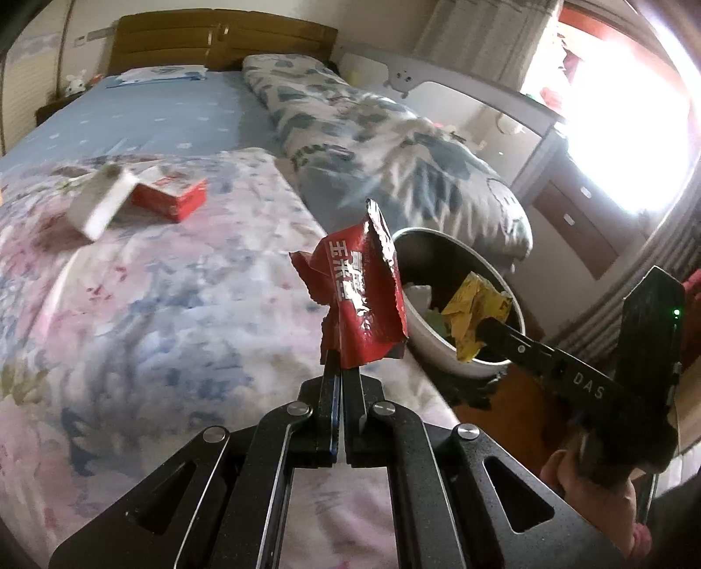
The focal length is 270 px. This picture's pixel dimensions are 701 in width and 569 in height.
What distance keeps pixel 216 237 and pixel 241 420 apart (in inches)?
6.63

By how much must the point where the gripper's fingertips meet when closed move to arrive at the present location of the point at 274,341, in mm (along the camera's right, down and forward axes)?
(-45, 4, 57)

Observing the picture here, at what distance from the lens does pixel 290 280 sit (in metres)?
0.229

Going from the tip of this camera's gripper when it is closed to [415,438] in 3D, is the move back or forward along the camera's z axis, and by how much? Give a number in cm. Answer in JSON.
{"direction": "back", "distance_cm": 6.9}

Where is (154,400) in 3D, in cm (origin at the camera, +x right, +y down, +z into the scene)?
(-11.5, 7.1, 13.0)

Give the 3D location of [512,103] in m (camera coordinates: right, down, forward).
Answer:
(0.615, -0.648, 0.635)

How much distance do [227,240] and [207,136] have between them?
1.762 ft

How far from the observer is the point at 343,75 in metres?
1.544

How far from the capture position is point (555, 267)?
45.30 inches

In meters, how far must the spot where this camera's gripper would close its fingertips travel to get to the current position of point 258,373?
0.068

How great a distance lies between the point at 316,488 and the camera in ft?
0.419

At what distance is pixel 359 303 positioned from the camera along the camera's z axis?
10.8 centimetres

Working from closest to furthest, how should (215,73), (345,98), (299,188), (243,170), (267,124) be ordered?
1. (243,170)
2. (299,188)
3. (267,124)
4. (345,98)
5. (215,73)

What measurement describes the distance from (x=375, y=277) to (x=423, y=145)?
0.554 m

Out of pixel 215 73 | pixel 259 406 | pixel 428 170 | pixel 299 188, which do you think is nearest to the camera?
pixel 259 406

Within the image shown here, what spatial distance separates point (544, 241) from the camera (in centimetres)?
119.7

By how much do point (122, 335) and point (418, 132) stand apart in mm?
776

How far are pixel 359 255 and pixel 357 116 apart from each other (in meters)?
0.773

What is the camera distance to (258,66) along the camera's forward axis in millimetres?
1251

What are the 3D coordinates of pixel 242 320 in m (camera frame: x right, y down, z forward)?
(-0.070, 0.024, 0.190)

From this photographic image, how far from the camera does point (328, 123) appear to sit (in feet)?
1.702

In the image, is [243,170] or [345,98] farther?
[345,98]

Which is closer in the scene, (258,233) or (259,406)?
(259,406)

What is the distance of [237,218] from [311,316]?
0.451ft

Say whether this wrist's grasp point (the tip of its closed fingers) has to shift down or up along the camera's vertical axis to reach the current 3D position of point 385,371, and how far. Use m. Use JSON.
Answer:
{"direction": "down", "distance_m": 0.029}

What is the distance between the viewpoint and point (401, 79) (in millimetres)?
1084

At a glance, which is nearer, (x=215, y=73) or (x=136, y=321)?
(x=136, y=321)
